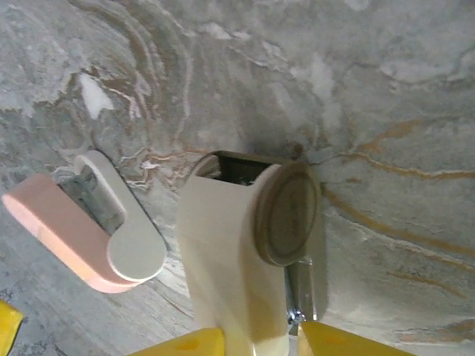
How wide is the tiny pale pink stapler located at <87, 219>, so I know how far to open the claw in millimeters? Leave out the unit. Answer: 41
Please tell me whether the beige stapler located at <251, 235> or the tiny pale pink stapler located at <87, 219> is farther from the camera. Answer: tiny pale pink stapler
